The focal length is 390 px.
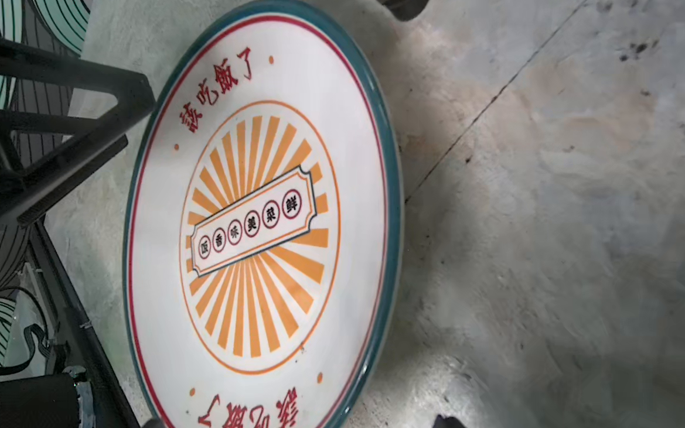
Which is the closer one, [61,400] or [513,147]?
[513,147]

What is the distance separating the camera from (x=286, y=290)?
17.1 cm

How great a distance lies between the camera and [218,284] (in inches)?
7.93

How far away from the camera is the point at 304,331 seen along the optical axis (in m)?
0.16

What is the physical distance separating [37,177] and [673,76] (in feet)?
0.62

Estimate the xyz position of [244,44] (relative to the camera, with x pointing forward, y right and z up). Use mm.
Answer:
(189, -49, 78)

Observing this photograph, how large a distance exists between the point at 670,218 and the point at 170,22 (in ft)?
1.00

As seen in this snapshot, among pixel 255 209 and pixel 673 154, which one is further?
pixel 255 209

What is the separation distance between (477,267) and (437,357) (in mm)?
30

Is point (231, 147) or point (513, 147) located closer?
point (513, 147)

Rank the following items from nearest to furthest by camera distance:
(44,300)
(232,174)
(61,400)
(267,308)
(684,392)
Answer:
(684,392)
(267,308)
(232,174)
(61,400)
(44,300)

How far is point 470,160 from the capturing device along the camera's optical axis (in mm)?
134

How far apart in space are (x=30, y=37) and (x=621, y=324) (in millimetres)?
577

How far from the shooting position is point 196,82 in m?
0.21

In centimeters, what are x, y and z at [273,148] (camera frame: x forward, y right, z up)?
(18.4, -3.3, 2.9)

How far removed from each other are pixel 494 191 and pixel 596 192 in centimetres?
2.6

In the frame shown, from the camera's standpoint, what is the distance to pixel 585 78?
117 millimetres

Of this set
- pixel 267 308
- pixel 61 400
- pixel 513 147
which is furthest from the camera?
pixel 61 400

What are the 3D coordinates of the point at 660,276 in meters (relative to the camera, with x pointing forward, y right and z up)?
(0.103, 0.074, -0.014)

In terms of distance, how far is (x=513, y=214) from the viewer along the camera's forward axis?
0.407 feet

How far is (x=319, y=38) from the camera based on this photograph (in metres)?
0.15

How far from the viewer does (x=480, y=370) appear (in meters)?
0.12
